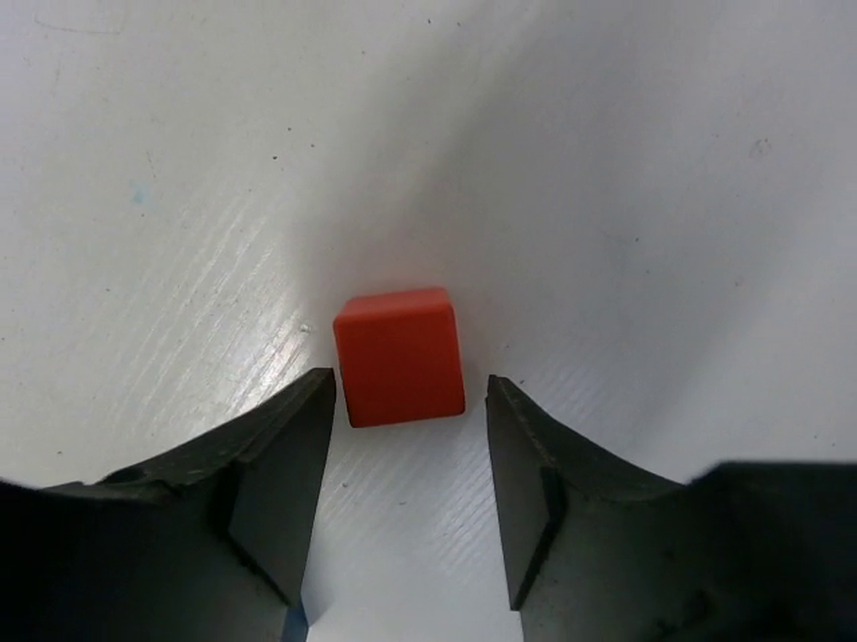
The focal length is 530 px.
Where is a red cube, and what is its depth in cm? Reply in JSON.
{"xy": [397, 340], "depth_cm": 12.8}
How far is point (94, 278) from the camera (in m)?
0.153
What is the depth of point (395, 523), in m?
0.172
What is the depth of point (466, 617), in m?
0.180
